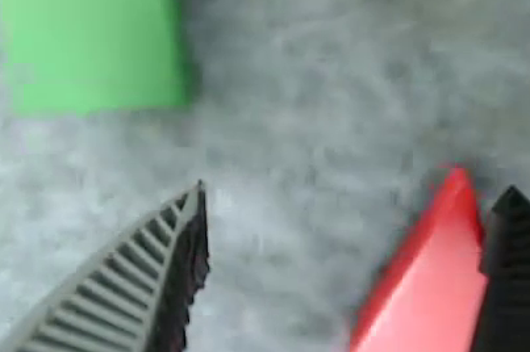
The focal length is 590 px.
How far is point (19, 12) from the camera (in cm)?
11.5
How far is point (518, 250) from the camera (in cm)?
10.1
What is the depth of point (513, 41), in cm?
11.4
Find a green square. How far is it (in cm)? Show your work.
Pixel: (86, 0)
Edges: (3, 31), (178, 12)
Size in the image = √((178 − 3)² + (31 − 12)²) = 176 px
Real size ≈ 3.5 cm
Distance = focal length × real size ÷ size in the image = 590 × 3.5 ÷ 176 = 11.7 cm
